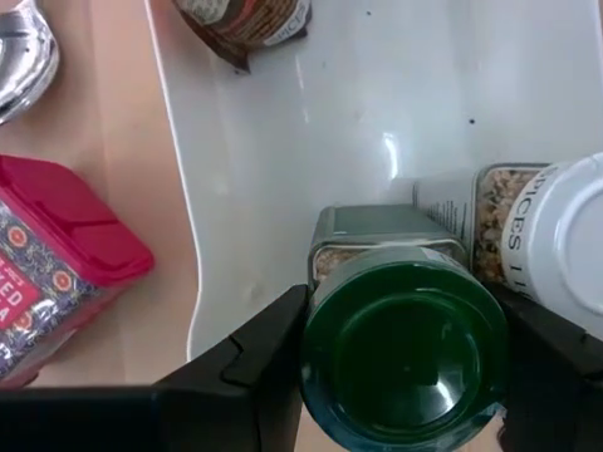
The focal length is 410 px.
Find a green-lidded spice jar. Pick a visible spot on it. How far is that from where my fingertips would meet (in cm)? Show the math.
Where the fingertips would meet: pixel (393, 300), depth ~ 11.0 cm
Green-lidded spice jar: pixel (406, 339), depth ~ 8.2 cm
Forward = object depth - fingertip depth = 8.2 - 11.0 = -2.8 cm
Right of the fingertips ~ 0.0 cm
Down from the fingertips ~ 0.3 cm
Straight-line distance = sqrt(forward**2 + right**2 + down**2) = sqrt((-2.8)**2 + 0.0**2 + 0.3**2) = 2.8 cm
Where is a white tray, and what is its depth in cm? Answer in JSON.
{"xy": [305, 136], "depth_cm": 19.1}
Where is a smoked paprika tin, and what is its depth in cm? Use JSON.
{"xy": [48, 256], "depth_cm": 14.6}
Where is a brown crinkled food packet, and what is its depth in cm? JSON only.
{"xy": [241, 25], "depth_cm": 15.8}
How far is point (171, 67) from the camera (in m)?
0.188
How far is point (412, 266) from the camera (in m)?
0.081
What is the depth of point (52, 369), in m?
0.195
